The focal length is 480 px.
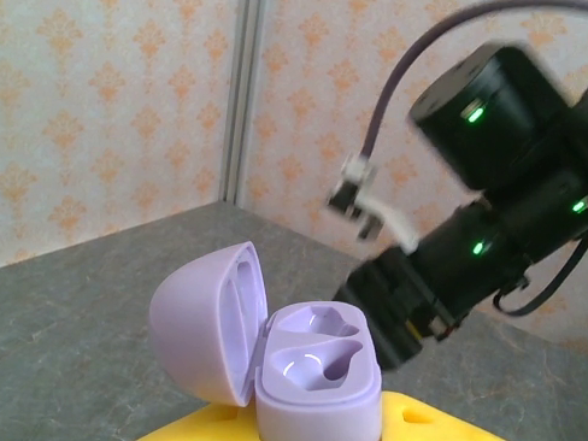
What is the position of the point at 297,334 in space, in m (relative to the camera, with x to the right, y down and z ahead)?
(0.001, 0.020, 0.081)

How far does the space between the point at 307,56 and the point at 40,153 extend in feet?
1.489

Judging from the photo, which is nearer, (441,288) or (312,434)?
(312,434)

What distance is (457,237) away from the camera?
287mm

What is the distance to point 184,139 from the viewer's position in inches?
33.93

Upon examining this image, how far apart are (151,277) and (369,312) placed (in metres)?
0.445

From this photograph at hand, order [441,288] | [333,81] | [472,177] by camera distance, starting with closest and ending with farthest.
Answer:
[472,177] < [441,288] < [333,81]

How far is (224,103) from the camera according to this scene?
914mm

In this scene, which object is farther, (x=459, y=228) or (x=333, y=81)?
(x=333, y=81)

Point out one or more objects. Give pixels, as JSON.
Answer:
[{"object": "open purple charging case", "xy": [316, 388]}]

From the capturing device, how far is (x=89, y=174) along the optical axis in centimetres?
71.9

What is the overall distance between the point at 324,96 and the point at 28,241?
0.517 metres

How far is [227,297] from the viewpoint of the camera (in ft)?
0.244

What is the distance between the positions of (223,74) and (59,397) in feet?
2.055

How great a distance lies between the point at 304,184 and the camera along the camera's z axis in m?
0.905

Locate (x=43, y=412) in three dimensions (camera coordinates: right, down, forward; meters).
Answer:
(-0.222, 0.171, 0.421)

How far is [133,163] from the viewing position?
2.569 ft

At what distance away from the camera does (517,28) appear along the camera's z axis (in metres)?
0.654
